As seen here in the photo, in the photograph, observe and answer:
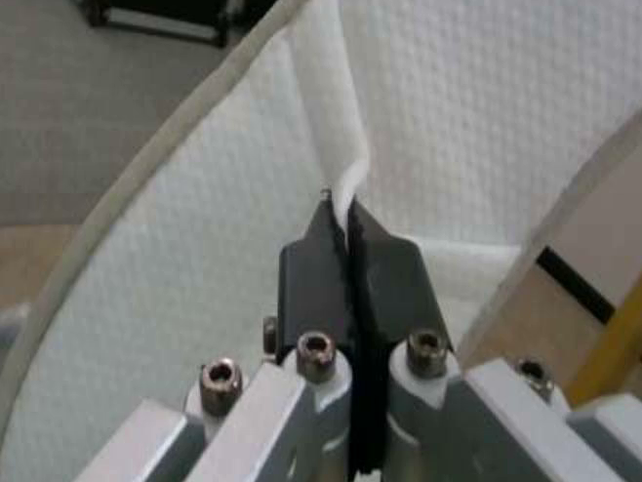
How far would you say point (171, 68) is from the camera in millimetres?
1315

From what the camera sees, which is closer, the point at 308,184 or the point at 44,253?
the point at 308,184

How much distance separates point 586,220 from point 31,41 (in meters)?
1.535

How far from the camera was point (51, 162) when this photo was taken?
2.730 ft

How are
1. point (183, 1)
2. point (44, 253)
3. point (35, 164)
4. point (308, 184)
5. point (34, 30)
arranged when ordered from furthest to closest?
1. point (183, 1)
2. point (34, 30)
3. point (35, 164)
4. point (44, 253)
5. point (308, 184)

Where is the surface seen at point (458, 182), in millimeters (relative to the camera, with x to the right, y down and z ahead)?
(43, -14, 150)

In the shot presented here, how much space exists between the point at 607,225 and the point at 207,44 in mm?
1296

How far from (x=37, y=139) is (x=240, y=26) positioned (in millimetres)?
925

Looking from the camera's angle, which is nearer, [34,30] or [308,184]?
[308,184]

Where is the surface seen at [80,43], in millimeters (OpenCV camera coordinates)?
(-642, -395, 1202)

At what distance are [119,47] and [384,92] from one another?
1333mm

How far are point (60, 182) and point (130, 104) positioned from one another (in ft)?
1.076

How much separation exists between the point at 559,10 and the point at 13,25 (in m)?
1.337

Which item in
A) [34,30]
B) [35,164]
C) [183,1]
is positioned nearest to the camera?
[35,164]

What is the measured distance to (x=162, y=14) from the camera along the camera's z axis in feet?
4.627

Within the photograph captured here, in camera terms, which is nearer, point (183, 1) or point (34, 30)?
point (34, 30)

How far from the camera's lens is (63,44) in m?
1.165

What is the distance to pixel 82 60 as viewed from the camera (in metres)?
1.143

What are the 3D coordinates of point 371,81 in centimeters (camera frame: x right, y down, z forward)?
(1.5, -3.7, 14.3)

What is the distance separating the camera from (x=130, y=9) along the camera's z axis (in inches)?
52.90

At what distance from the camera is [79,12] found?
1.334 m

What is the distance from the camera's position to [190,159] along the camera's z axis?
14.1 centimetres

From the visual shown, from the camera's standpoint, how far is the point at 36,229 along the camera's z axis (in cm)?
70.0
